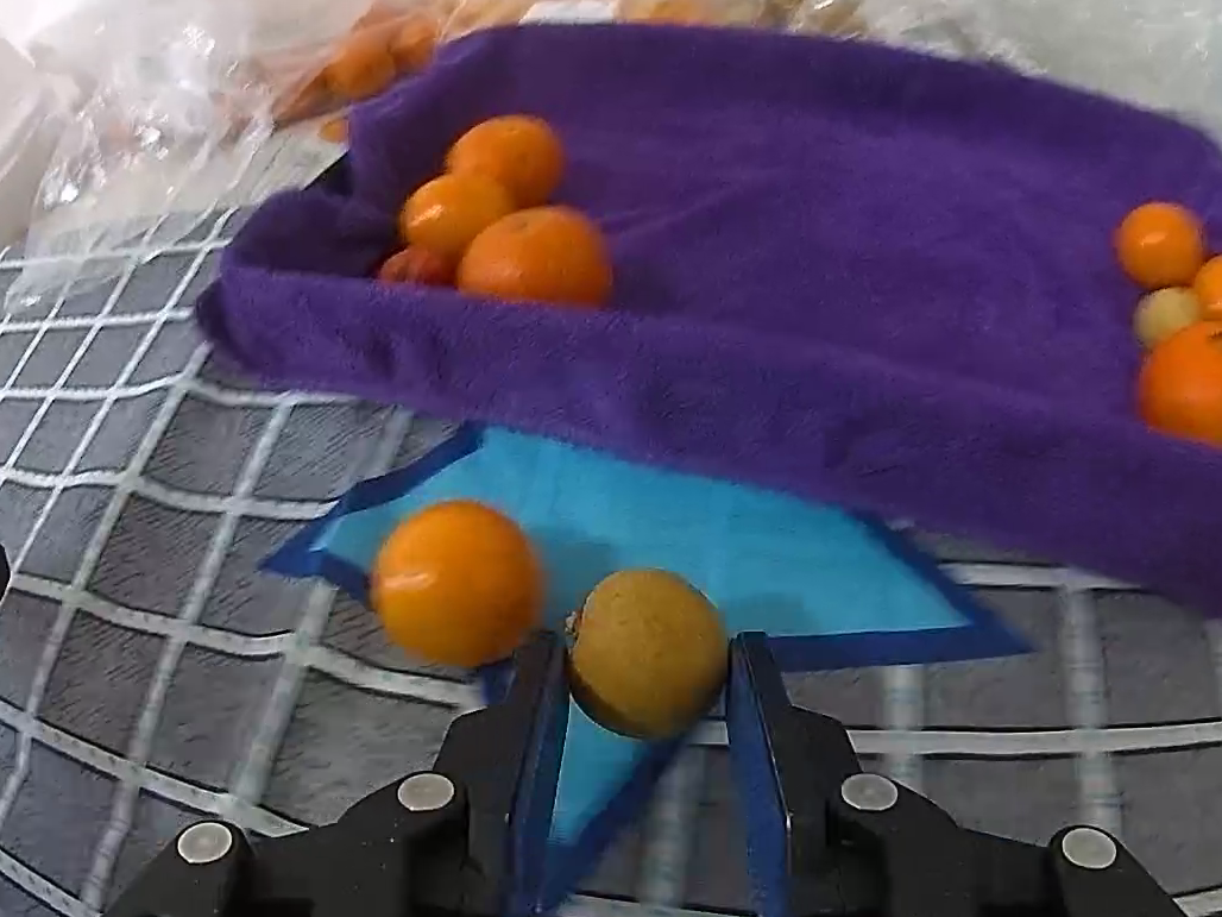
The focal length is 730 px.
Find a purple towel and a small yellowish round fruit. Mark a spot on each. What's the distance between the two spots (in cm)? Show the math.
Purple towel: at (873, 299), depth: about 19.9 cm
Small yellowish round fruit: at (648, 636), depth: about 11.0 cm
Gap across the image: about 9.8 cm
Depth gap = 19.9 - 11.0 = 8.9 cm
Total distance = sqrt(gap across the image^2 + depth gap^2) = sqrt(9.8^2 + 8.9^2) = 13.2 cm
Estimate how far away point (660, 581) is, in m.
0.12
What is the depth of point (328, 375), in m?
0.19
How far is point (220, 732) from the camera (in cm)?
13.3
